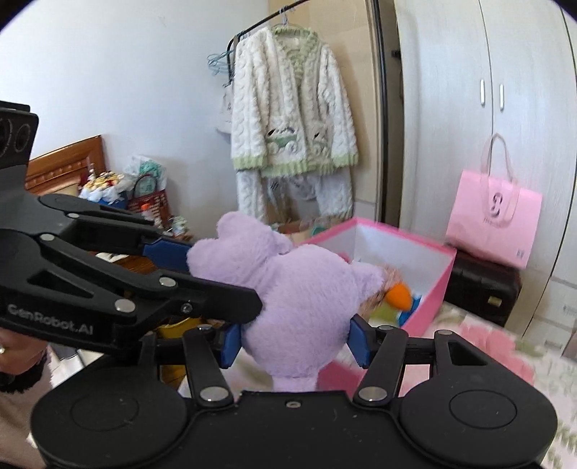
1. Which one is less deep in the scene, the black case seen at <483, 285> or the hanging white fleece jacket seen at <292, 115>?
black case
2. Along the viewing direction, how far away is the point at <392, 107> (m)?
1.042
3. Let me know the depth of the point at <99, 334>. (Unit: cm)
6.3
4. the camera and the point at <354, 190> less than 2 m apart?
yes
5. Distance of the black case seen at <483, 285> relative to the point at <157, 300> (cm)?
89.7
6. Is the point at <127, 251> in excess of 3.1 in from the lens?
yes
